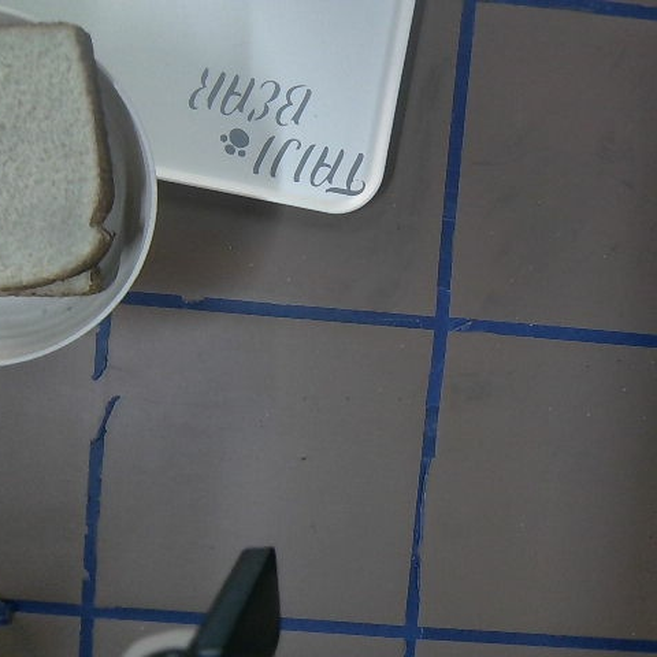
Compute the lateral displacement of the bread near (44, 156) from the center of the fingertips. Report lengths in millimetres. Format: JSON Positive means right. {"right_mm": -198}
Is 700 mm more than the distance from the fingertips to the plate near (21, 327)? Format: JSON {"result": true}
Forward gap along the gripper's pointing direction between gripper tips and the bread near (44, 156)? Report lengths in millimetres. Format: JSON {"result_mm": 167}
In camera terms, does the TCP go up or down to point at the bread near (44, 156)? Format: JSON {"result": "up"}
